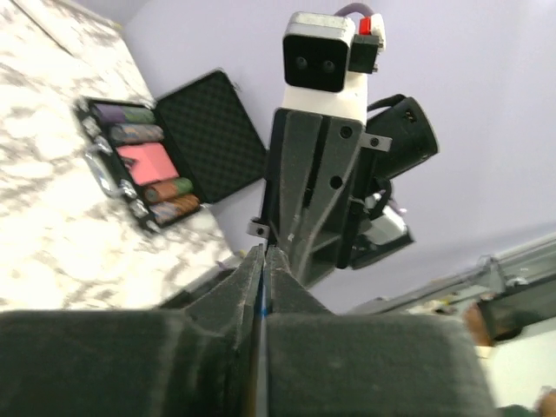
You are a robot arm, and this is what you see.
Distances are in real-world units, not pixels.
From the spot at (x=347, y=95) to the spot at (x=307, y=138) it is 4.8 cm.
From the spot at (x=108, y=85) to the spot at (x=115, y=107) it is 13.0 cm.
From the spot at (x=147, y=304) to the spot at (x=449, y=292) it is 68.6 cm.
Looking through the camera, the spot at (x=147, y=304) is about 61.5 cm away.
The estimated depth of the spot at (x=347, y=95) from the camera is 23.1 cm.
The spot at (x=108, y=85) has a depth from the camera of 79.7 cm.
